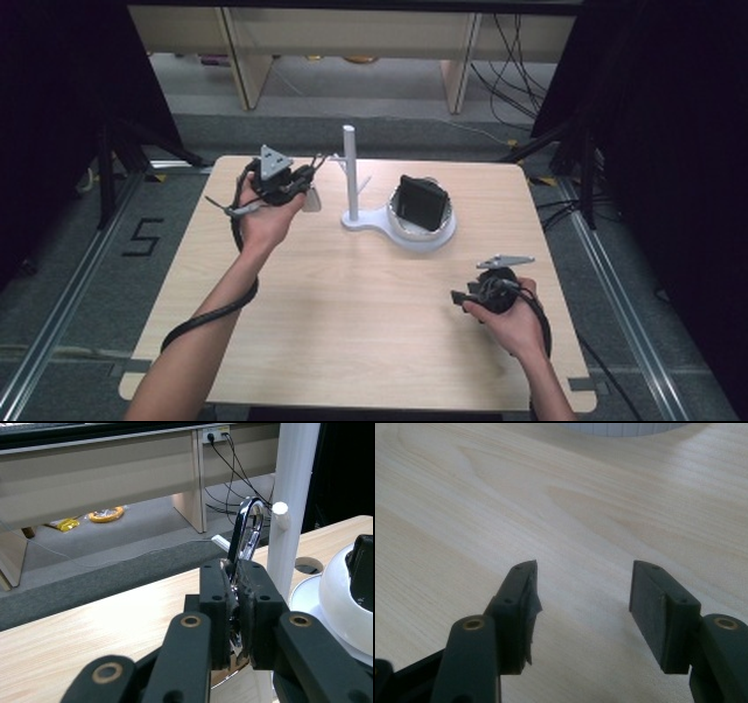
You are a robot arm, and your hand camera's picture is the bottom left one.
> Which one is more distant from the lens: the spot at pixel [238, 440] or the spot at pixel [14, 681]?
The spot at pixel [238, 440].
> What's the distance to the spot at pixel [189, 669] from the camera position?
5.4 cm.
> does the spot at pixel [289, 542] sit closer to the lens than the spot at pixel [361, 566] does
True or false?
True.
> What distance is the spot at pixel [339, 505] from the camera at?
122.9 cm.
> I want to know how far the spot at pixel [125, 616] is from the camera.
36.5 cm.
